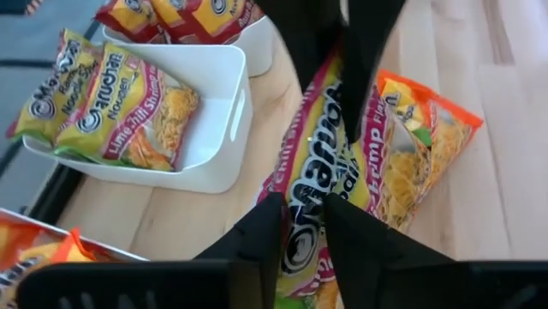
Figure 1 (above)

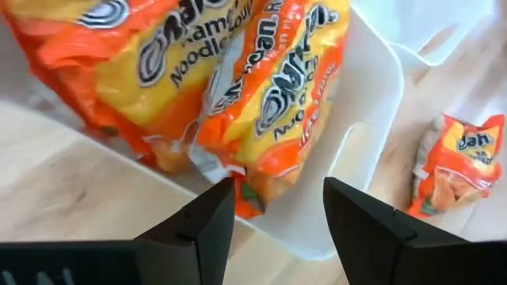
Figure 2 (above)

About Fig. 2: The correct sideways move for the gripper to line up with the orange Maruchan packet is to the right.
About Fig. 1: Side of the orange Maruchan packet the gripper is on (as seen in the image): right
